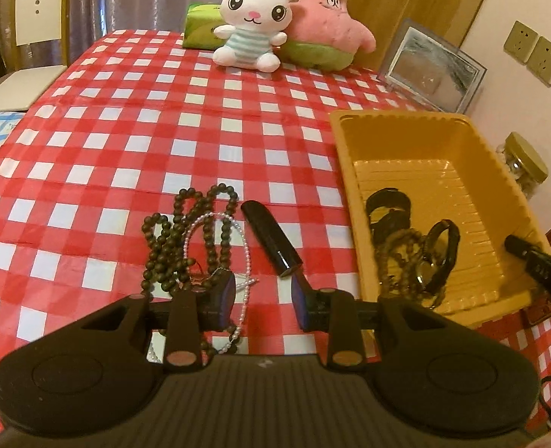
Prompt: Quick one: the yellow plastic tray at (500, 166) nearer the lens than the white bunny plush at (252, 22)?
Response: yes

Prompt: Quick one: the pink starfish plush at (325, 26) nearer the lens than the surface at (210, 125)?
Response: no

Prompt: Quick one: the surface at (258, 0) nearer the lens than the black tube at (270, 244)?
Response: no

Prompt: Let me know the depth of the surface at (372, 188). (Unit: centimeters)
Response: 32.9 centimeters

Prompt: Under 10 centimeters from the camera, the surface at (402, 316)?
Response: yes

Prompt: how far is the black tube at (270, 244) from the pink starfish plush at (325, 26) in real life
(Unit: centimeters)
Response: 41.2 centimeters

